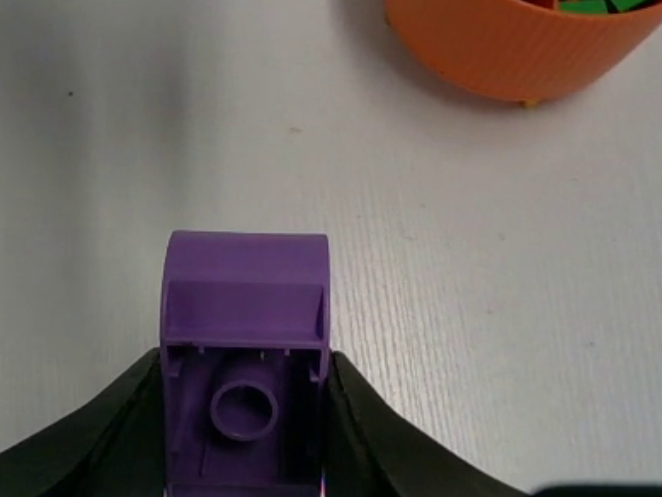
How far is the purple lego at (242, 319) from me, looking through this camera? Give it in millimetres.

That's 123 mm.

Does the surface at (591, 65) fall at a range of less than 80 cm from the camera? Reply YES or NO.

YES

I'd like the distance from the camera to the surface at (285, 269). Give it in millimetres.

It's 127 mm away.

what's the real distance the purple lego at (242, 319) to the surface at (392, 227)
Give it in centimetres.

Looks like 23.6 cm.

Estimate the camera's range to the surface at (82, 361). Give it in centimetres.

31.5 cm, roughly.

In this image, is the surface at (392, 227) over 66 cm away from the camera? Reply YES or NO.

NO

